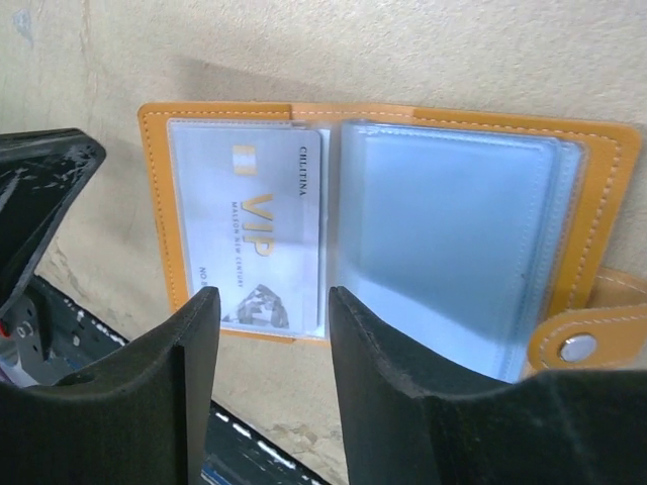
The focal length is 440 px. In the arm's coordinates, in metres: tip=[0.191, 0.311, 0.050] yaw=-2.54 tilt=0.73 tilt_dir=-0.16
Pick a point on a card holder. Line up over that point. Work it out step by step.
Card holder: pixel (586, 297)
Where the gripper would land: (311, 265)
Offset right in the picture: about 0.088 m
Offset up in the picture: about 0.010 m (measured in the arm's xy plane; from this camera angle, the point appears below the landing spot)
Picture right, in the arm's axes = (cos(yaw), sin(yaw)) = (cos(-2.54), sin(-2.54)) = (-0.824, -0.566)
Picture up, in the arm's axes = (-sin(yaw), cos(yaw)) = (0.566, -0.824)
Move = offset right * picture right + offset up * picture up = 0.088 * (-0.824, -0.566) + 0.010 * (0.566, -0.824) = (-0.067, -0.058) m
Goal = tip + move = (0.191, 0.311) + (-0.067, -0.058) = (0.124, 0.253) m
Length of the move = sqrt((-0.067)^2 + (-0.058)^2) = 0.089 m
Already lined up (within 0.02 m)? 0.089 >= 0.02, so no
